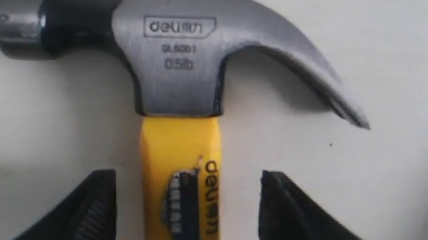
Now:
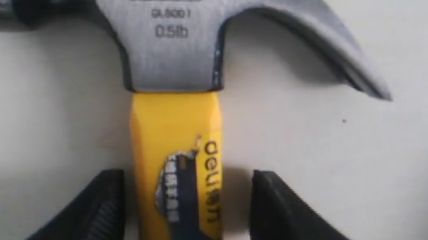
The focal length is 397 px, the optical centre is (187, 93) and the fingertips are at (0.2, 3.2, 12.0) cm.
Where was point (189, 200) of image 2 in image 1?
[191, 213]
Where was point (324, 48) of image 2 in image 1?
[311, 81]
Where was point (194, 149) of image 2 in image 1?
[196, 168]
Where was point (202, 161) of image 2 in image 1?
[203, 178]
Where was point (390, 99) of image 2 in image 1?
[368, 128]
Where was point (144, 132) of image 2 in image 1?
[152, 151]
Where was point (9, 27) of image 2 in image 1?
[35, 56]
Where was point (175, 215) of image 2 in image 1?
[178, 227]
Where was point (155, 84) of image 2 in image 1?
[163, 109]
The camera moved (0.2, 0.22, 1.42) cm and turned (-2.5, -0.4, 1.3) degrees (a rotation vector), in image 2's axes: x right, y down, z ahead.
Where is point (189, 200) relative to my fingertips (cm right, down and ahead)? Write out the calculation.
In image 1: (191, 213)
Lens distortion: small
Without the rotation = (191, 213) rotated by (2.5, 0.4, -1.3) degrees = (196, 194)
Shift in x = 196 - 189 = 7 px, too small to triangulate
Depth by eye ≈ 10.5 cm
Right of the camera = (x - centre x) × depth / focal length = (189 - 187) × 10.5 / 397 = 0.1 cm
Down from the camera = (y - centre y) × depth / focal length = (200 - 93) × 10.5 / 397 = 2.8 cm
Offset = (right, down, depth) - fingertips = (0.1, 2.8, 10.5) - (0.2, 3.2, 12.0) = (-0.1, -0.4, -1.5) cm
Would the fingertips close on that exact spot? yes
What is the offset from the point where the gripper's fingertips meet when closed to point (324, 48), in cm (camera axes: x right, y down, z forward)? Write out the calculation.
In image 1: (311, 81)
Lens distortion: small
Without the rotation = (311, 81) rotated by (2.5, 0.4, -1.3) degrees = (314, 61)
Shift in y = 61 - 48 = 13 px
Pixels from centre = 61 - 93 = -32 px
Depth = (focal length × move down - pixels from centre × move ahead) / shift = (397 × 0.22 - (-32) × 1.42) / 13 = (87.34 - (-45.44)) / 13 = 132.78 / 13 = 10.2 cm
Right of the camera = (x - centre x) × depth / focal length = (324 - 187) × 10.2 / 397 = 3.5 cm
Down from the camera = (y - centre y) × depth / focal length = (48 - 93) × 10.2 / 397 = -1.2 cm
Offset = (right, down, depth) - fingertips = (3.5, -1.2, 10.2) - (0.2, 3.2, 12.0) = (3.3, -4.4, -1.8) cm
Would the fingertips close on that exact spot? no
